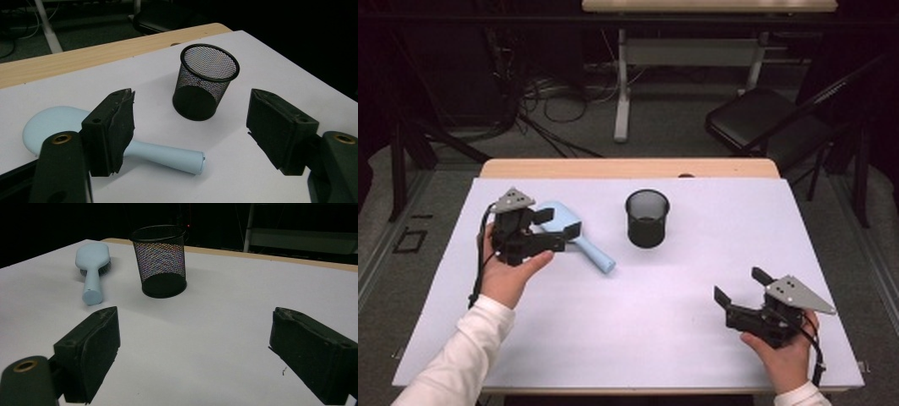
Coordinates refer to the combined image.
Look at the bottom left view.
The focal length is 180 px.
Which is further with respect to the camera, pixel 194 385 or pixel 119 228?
pixel 119 228

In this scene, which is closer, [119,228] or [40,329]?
[40,329]

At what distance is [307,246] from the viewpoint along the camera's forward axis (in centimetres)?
141.8

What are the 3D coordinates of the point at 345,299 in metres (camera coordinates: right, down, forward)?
(0.249, -0.008, 0.272)

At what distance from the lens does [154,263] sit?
0.904ft

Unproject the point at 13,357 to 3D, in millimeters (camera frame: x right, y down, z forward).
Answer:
(-205, 66, 227)

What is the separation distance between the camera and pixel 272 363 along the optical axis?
0.638 ft

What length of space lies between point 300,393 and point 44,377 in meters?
0.199

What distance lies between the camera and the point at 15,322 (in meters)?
0.283

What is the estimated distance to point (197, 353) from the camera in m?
0.212

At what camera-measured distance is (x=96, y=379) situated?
0.072 metres

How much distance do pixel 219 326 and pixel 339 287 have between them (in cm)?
22.1

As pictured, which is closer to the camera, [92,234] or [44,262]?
[44,262]

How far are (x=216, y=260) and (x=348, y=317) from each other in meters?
0.254

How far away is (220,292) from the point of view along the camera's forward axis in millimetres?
313

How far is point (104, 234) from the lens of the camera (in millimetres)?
1505

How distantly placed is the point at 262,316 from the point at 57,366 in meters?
0.251
